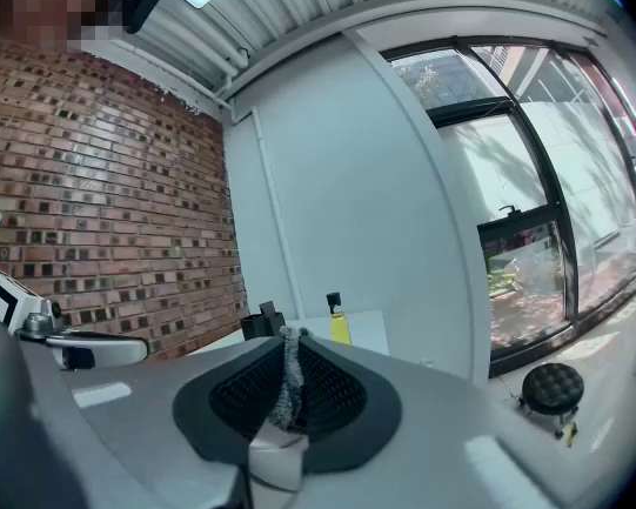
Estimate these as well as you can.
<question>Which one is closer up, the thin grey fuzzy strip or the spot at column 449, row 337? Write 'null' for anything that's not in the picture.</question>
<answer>the thin grey fuzzy strip</answer>
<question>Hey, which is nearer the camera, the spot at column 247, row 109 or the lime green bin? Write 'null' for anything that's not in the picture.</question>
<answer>null</answer>
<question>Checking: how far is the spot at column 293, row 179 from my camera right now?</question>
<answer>99.7 cm</answer>
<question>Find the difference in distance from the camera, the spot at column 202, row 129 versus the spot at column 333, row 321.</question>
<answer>59.0 cm</answer>
